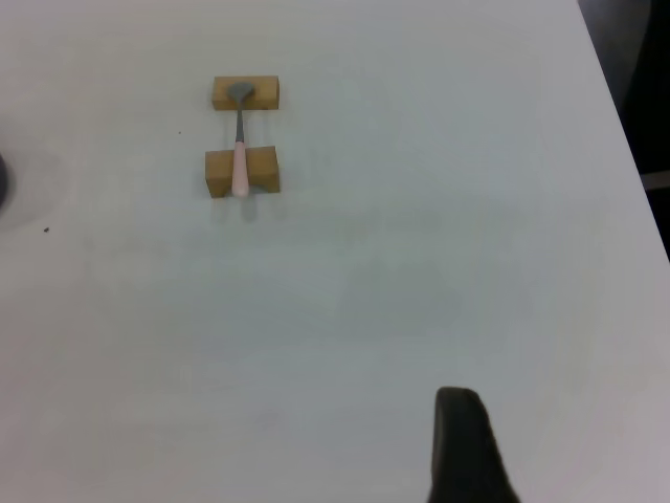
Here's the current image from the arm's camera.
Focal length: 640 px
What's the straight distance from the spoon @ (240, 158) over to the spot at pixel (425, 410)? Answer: 25.0 cm
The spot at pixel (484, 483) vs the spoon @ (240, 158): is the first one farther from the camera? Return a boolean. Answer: False
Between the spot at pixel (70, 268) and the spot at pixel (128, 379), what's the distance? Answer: 11.2 cm
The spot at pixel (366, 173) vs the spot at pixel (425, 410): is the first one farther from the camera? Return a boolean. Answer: True
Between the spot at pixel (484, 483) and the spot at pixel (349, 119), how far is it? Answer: 53.7 cm
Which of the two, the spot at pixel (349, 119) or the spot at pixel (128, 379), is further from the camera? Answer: The spot at pixel (349, 119)
